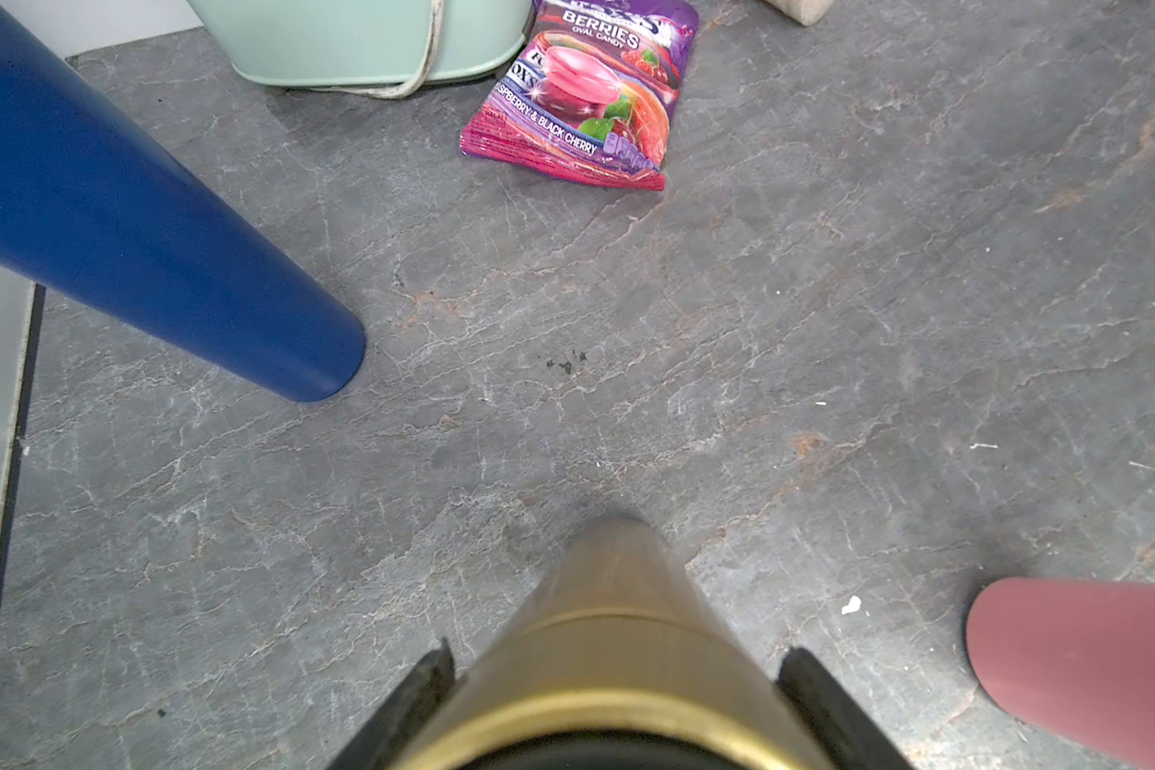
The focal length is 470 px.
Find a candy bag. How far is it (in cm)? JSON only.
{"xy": [576, 114], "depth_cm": 30.2}
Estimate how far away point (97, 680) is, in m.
0.260
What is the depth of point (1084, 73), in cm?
33.8
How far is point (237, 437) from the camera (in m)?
0.294
